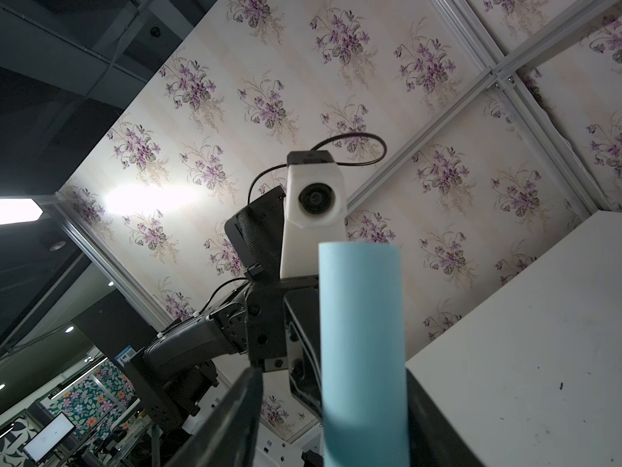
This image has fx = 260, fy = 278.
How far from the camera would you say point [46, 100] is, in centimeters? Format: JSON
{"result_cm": 218.6}
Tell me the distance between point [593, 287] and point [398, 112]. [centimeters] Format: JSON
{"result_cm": 50.4}
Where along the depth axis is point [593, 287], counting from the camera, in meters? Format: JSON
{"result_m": 0.454}
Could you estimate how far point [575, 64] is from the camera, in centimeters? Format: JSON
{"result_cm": 46.1}
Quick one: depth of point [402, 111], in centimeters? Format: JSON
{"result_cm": 62.7}
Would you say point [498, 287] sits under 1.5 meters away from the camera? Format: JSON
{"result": true}
